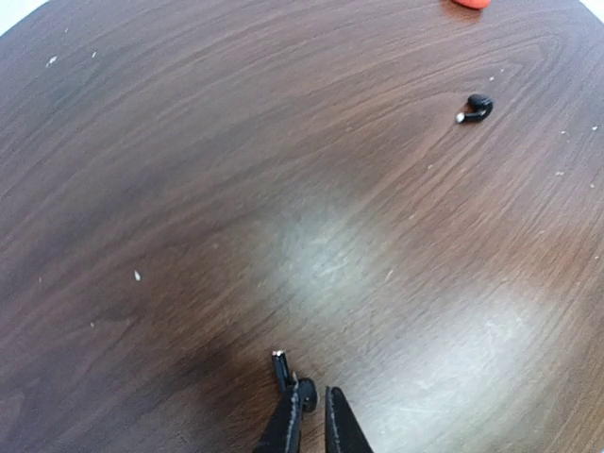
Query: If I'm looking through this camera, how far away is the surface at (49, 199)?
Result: 156 millimeters.
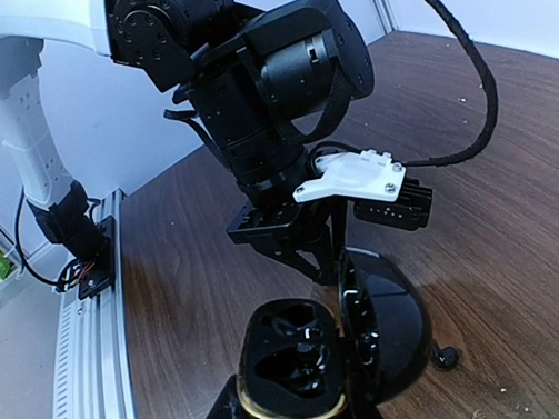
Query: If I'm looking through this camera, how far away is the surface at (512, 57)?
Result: 475 millimeters.
